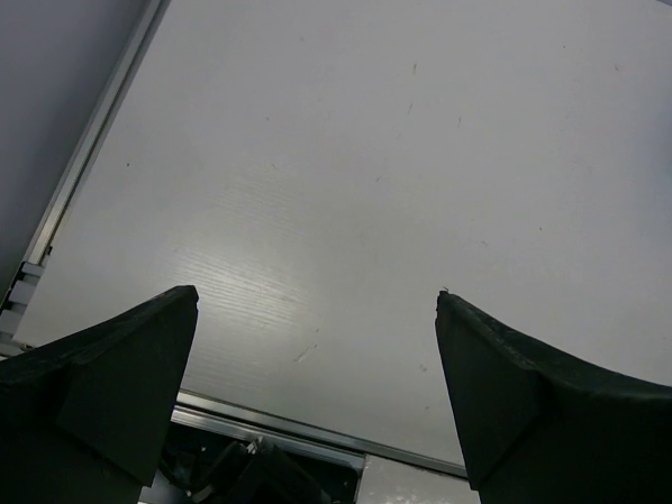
Report the depth value at pixel 341,449. Answer in inches.
About 17.0 inches.
What's the camera's distance to the metal rail at 90,145 in inches?
About 18.1 inches.
distance from pixel 246,49 to the metal rail at 90,145 in inches?
About 8.0 inches.
Need depth of pixel 634,281 from the camera. Answer in inches.
About 21.1 inches.
how far is pixel 143,102 from pixel 424,298 in real life
Answer in inches.
About 14.6 inches.
Distance of pixel 143,102 from the lens in inches?
About 18.5 inches.
